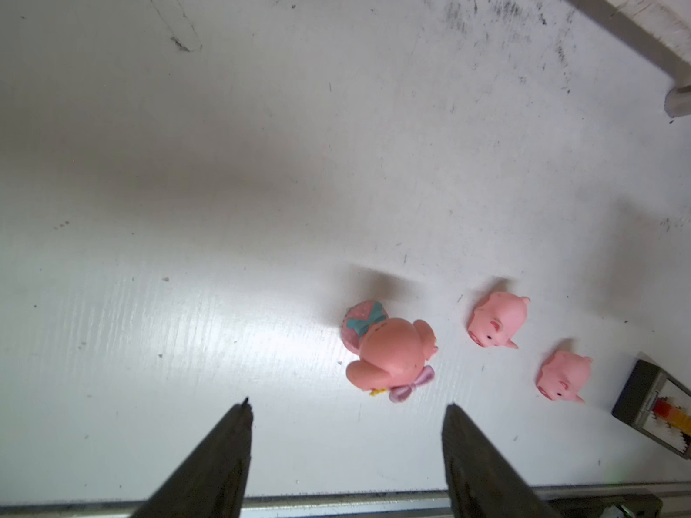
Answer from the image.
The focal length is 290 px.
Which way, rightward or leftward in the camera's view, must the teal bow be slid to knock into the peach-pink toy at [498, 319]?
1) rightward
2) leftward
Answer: 1) rightward
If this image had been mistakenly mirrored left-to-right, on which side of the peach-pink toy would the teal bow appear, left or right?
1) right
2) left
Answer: 1) right
